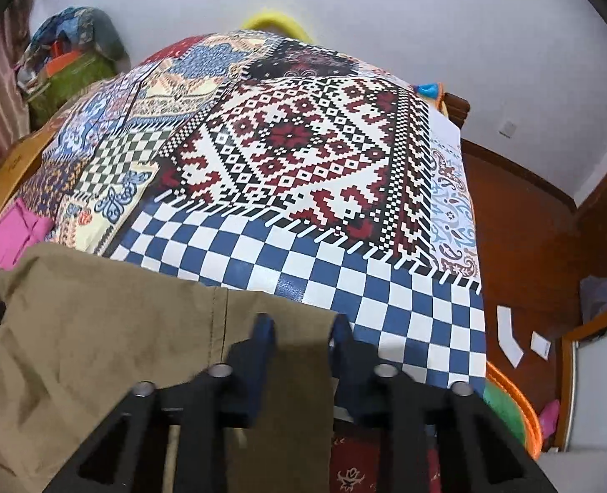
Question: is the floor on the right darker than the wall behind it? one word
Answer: Yes

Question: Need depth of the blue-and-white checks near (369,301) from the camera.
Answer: roughly 5.7 inches

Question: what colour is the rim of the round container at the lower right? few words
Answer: Orange

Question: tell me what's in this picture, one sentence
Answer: A black two-fingered gripper is at a piece of khaki fabric lying on a surface covered with a colourful patchwork-patterned cloth, in a room with pale walls and a reddish-brown floor.

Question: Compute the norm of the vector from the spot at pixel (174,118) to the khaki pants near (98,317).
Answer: roughly 11.3 inches

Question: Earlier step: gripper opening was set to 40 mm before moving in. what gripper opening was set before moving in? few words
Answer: 40 mm

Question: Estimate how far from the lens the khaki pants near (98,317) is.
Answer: roughly 4.2 inches

